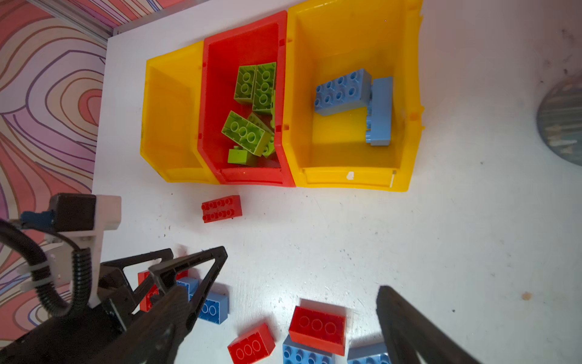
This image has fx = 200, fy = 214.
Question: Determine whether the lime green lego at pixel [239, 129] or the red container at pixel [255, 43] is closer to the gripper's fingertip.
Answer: the lime green lego

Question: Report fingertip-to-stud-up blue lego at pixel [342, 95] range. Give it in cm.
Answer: 20 cm

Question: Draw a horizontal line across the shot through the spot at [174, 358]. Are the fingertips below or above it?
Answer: above

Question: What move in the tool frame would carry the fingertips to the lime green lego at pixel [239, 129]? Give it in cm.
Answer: left 5 cm; up 2 cm; forward 22 cm

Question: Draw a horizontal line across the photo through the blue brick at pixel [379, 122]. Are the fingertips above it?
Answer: no

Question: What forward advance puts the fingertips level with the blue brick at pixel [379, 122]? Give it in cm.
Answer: 16 cm

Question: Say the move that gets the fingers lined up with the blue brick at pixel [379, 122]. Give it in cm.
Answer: right 11 cm; up 4 cm

